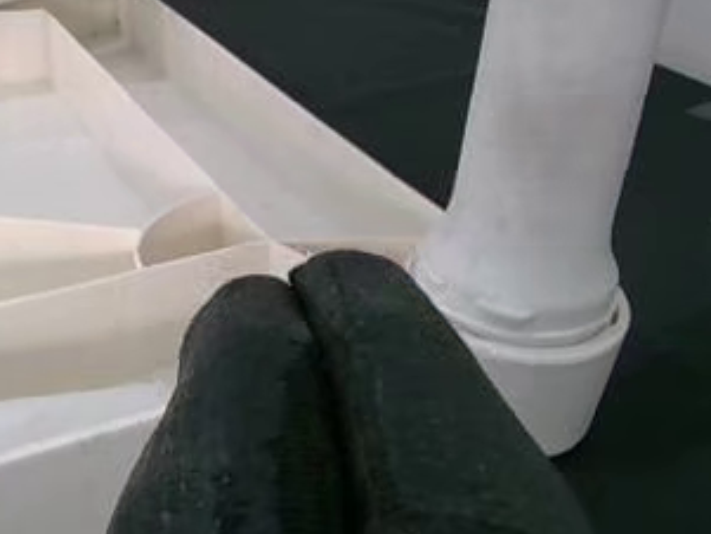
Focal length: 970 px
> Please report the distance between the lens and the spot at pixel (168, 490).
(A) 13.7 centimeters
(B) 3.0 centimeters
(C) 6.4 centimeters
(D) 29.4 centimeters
(C)
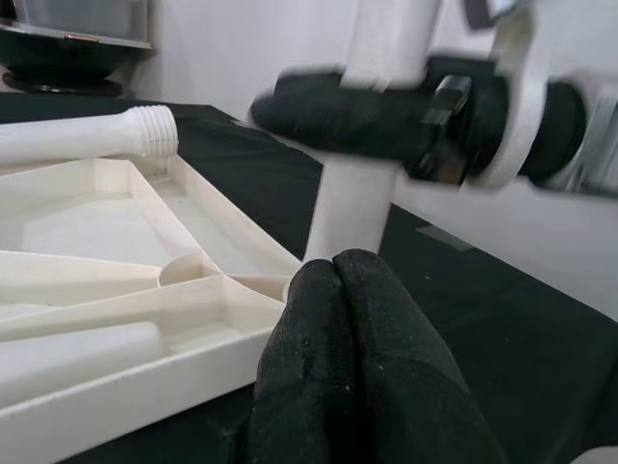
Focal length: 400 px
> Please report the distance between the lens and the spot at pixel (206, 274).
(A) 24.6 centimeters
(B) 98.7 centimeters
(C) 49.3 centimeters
(A)
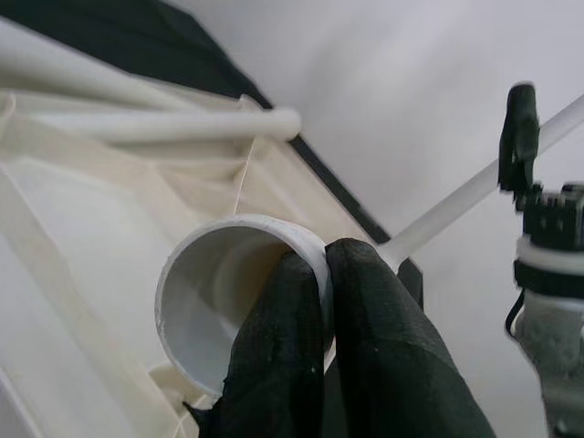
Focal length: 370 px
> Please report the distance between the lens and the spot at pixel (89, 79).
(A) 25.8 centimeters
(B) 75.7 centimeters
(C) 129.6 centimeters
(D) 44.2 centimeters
(A)
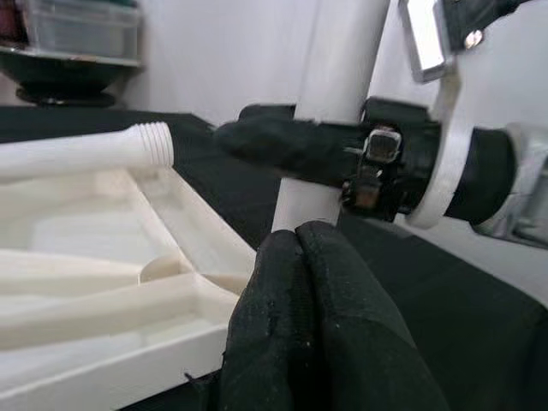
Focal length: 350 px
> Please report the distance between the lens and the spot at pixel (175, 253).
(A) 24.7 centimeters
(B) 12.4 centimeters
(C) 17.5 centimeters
(A)
